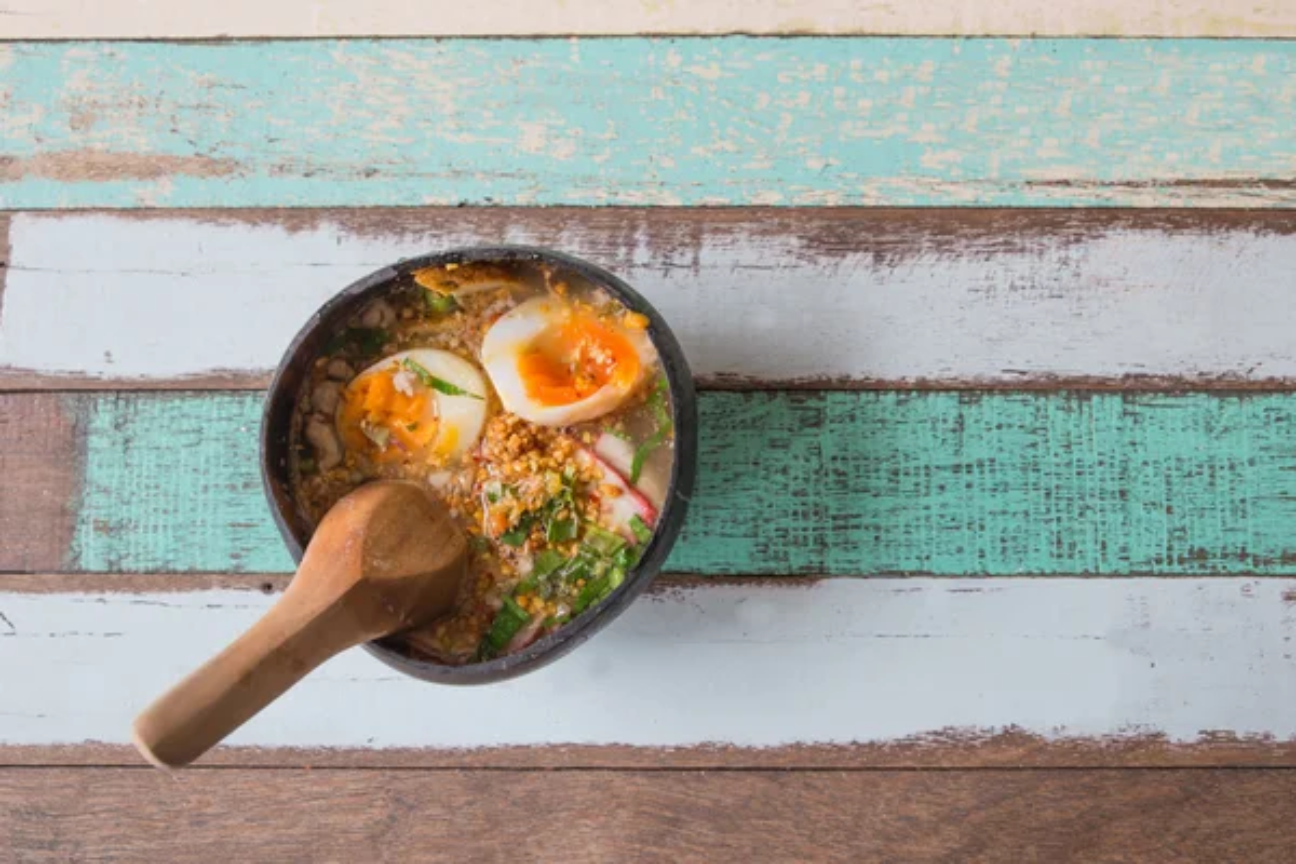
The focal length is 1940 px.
The estimated width of the dark ceramic bowl is 141 mm.
Edge to edge, the soft boiled egg near [564, 361] spans 40 mm.
The estimated depth of the soft boiled egg near [564, 361] from the camera is 640 mm.
